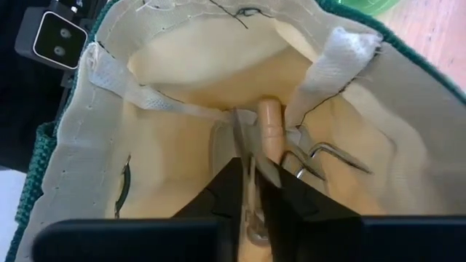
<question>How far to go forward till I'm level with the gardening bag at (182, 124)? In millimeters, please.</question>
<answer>15 mm.</answer>
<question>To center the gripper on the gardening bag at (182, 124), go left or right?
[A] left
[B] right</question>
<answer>A</answer>
